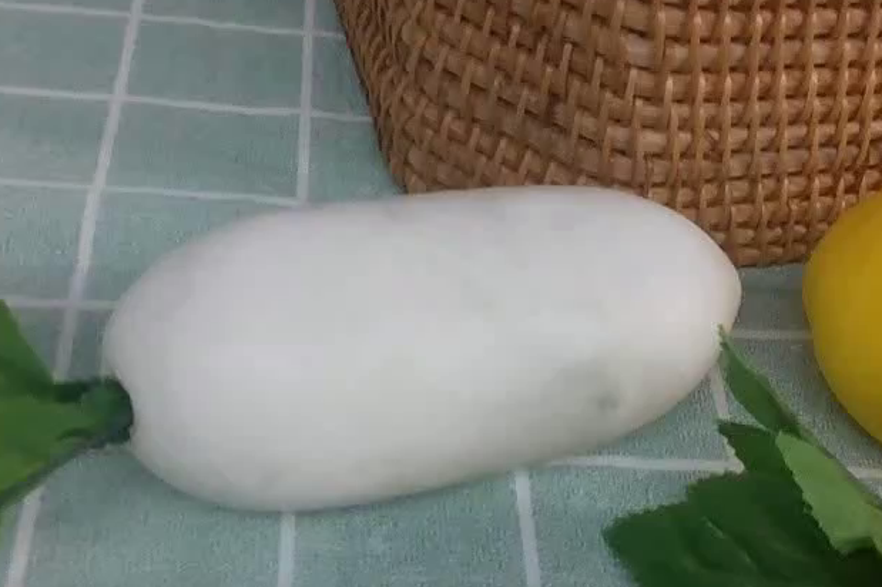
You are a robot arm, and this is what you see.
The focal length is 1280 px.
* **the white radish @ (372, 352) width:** 5.6cm
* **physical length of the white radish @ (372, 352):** 12.2cm
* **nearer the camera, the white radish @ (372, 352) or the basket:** the white radish
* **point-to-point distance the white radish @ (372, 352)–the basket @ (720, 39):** 10.7cm
